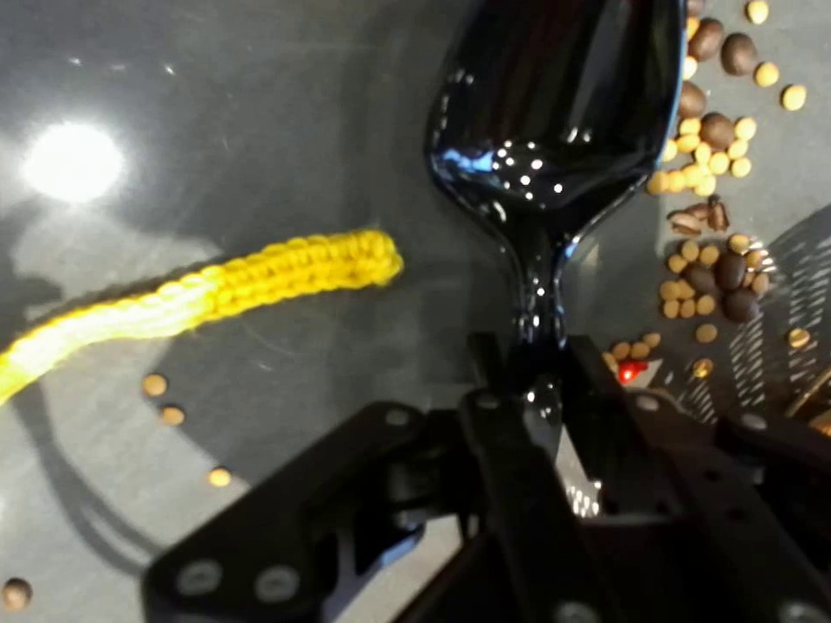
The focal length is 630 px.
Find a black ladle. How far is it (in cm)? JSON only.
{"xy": [548, 112], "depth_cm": 14.1}
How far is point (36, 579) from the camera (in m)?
0.196
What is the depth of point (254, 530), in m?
0.090
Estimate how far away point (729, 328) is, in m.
0.186
